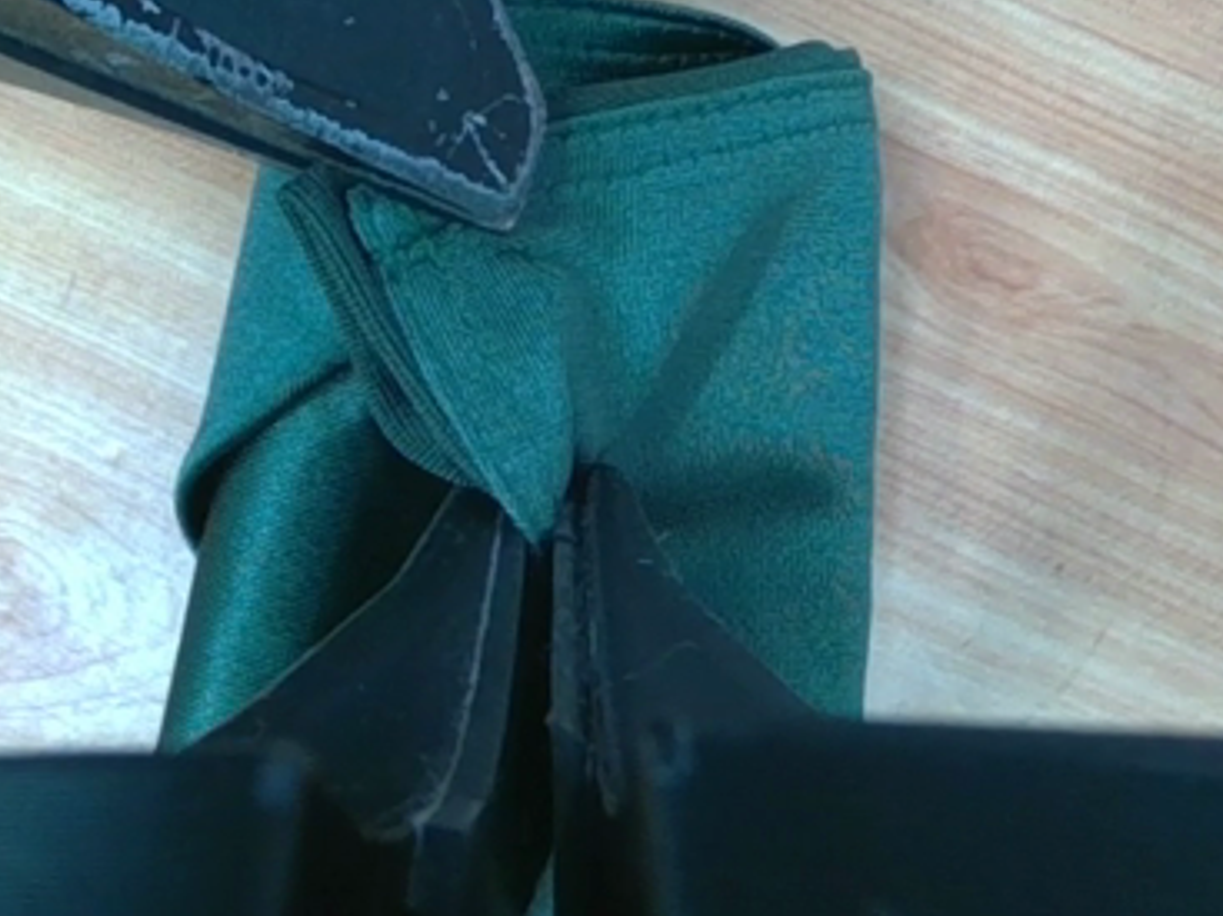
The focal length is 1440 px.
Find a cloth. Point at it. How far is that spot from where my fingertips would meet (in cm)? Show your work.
Where the fingertips would meet: at (529, 507), depth ≈ 14.9 cm
Cloth: at (638, 338), depth ≈ 15.3 cm
Ahead = object depth - fingertip depth = 15.3 - 14.9 = 0.4 cm
Right of the fingertips ≈ 1.2 cm
Down from the fingertips ≈ -1.8 cm
Distance = √(ahead² + right² + down²) = √(0.4² + 1.2² + (-1.8)²) = 2.2 cm
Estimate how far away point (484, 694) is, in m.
0.088
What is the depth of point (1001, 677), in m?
0.187
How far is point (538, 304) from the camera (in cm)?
14.1
